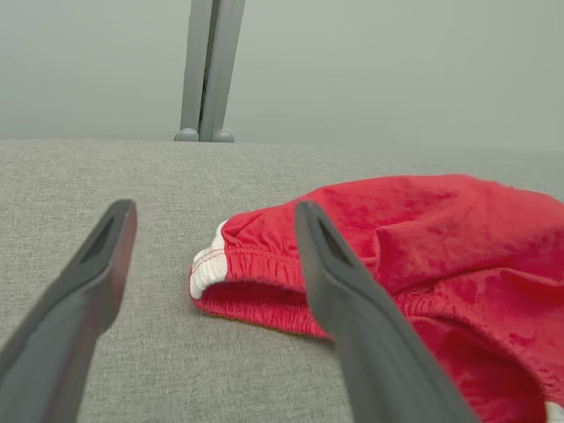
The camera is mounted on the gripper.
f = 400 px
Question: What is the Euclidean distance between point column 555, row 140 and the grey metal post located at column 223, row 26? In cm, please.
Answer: 86.4cm.

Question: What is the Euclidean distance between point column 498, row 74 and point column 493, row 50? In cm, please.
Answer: 5.8cm.

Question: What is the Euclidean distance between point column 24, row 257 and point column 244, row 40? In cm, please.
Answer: 50.7cm.

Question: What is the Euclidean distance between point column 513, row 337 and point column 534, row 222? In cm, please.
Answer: 6.0cm.

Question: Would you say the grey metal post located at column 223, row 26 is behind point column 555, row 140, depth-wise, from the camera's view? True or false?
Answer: False.

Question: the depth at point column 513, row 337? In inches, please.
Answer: 8.4in.

